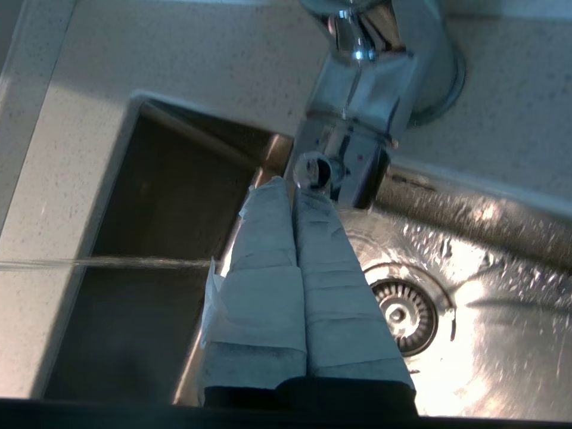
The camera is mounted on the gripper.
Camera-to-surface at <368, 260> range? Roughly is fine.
447 millimeters.
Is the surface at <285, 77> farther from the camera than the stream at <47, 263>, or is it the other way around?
The stream at <47, 263>.
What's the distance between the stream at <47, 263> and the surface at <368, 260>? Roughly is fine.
355 millimeters.
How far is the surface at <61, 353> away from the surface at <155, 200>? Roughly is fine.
191 millimeters.
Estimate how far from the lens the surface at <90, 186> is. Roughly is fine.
382 millimeters.
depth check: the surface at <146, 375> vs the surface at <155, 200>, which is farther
The surface at <146, 375>.
